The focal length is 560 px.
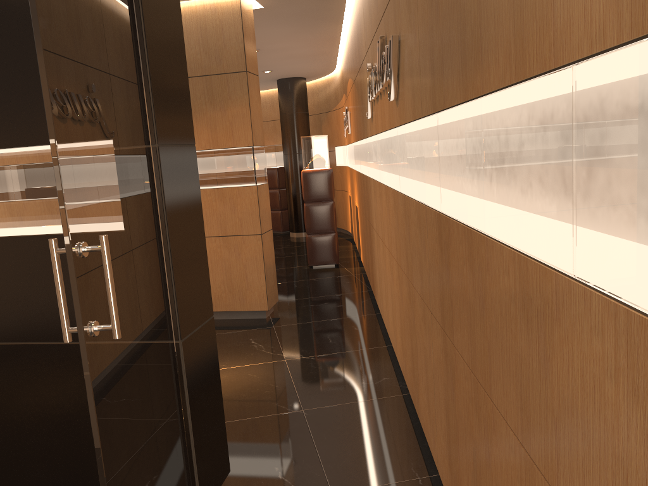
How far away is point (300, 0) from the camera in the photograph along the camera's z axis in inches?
230

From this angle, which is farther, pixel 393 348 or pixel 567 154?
pixel 393 348

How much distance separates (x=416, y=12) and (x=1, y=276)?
2275 millimetres

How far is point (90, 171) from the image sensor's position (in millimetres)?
1754

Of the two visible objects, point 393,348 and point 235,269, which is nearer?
point 393,348

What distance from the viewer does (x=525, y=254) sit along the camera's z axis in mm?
1350

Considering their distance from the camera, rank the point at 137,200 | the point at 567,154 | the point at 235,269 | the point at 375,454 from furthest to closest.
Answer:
the point at 235,269
the point at 375,454
the point at 137,200
the point at 567,154

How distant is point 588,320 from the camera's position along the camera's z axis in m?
1.03

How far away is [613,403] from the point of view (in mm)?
957

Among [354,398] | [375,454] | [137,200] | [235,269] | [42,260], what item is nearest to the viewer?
[137,200]

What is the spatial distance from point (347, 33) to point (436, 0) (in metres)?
6.14

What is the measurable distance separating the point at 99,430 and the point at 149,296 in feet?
2.15

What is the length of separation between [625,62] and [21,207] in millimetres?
2530

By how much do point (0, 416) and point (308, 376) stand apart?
2228 millimetres

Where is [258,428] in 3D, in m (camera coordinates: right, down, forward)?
(-0.43, 1.20, 3.64)

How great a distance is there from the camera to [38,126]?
2484 mm

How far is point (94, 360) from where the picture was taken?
5.53 ft

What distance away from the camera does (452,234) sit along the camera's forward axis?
6.94ft

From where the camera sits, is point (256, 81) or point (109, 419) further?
point (256, 81)

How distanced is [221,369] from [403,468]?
2.11 metres

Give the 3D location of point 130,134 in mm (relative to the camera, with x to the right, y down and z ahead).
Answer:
(-741, -416, 2150)

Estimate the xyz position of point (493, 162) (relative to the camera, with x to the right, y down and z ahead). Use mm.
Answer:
(469, -223, 1548)

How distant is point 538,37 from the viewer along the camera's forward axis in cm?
116
